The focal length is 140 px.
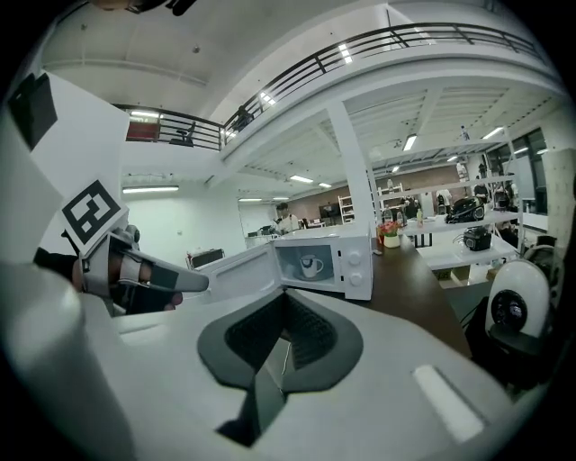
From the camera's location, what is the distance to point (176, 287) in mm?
117

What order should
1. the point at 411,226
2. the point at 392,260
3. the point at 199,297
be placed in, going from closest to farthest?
1. the point at 199,297
2. the point at 392,260
3. the point at 411,226

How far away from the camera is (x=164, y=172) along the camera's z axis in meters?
2.029

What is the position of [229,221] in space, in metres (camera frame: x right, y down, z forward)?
(-1.665, -0.177, 3.808)

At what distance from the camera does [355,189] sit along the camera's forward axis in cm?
127.5

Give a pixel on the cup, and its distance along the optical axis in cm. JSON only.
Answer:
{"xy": [310, 266], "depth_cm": 56.9}

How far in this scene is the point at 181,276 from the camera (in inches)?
4.82

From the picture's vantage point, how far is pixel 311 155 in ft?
9.941

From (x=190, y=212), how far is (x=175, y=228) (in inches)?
21.06

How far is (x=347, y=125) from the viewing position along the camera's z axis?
1167 mm

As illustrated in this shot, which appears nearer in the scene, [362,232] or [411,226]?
[362,232]

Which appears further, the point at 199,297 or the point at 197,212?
the point at 197,212

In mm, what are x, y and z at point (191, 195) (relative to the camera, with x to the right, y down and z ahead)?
(-2430, -795, 3002)

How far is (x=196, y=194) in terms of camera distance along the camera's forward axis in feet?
10.237

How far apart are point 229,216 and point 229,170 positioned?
160.8cm

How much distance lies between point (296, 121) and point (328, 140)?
0.914 meters

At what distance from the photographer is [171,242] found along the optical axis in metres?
2.557

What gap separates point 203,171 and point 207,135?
2.683ft
